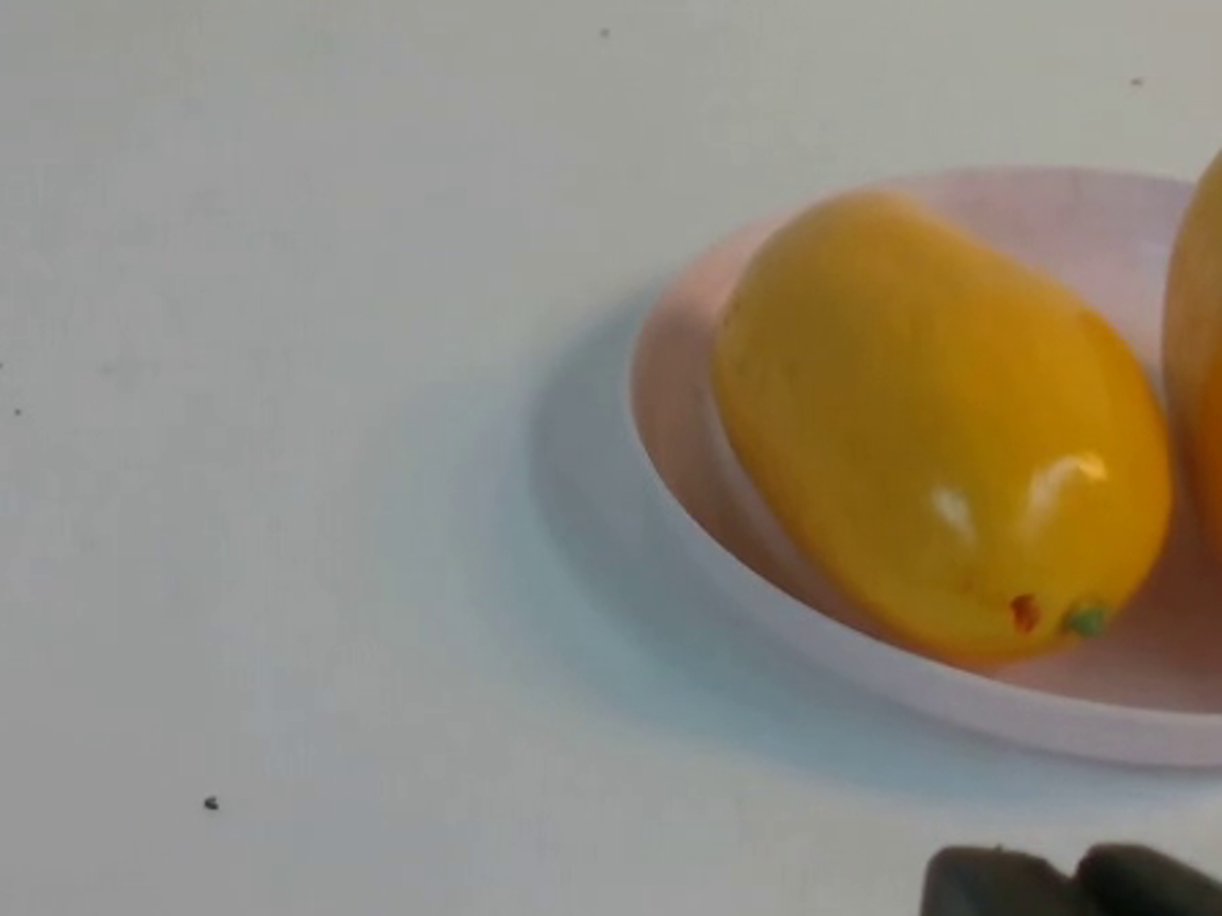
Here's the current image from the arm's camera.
1. width of the fruit located at (936, 416) (centimeters)? Leave out the unit.
6.6
